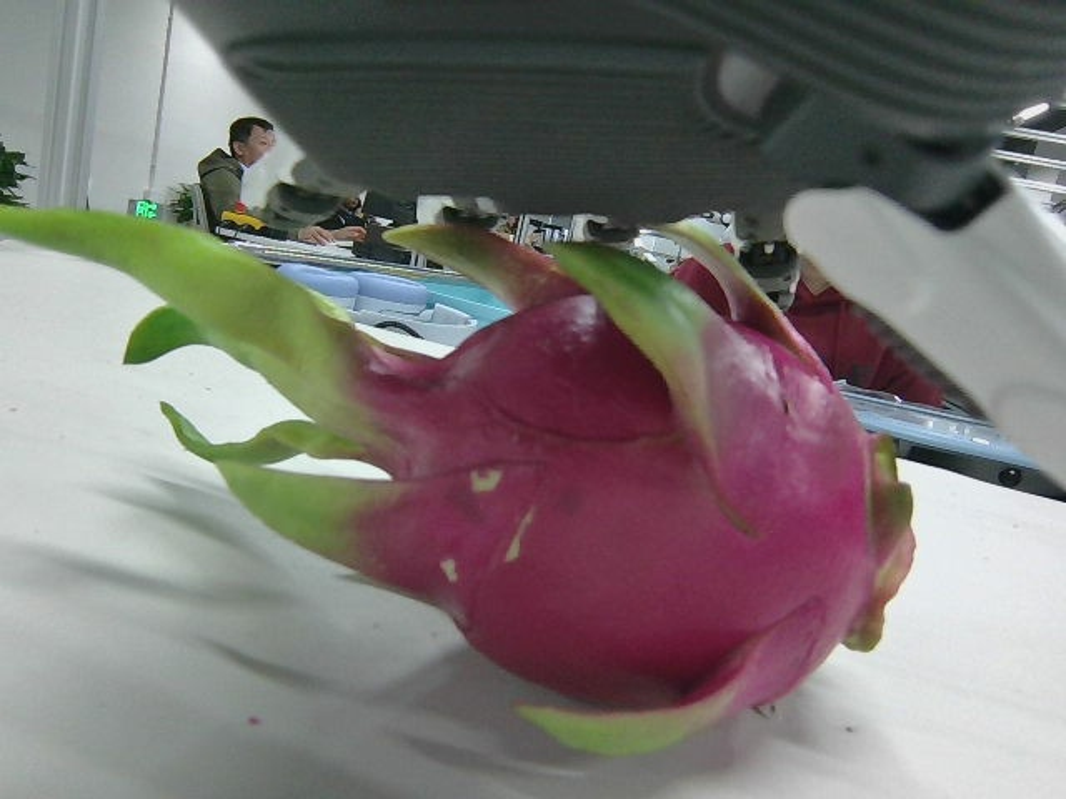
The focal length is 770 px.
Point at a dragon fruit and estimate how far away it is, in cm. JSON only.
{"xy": [638, 495], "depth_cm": 13.2}
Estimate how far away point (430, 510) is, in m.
0.140
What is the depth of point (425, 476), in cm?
14.2
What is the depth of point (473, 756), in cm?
16.5
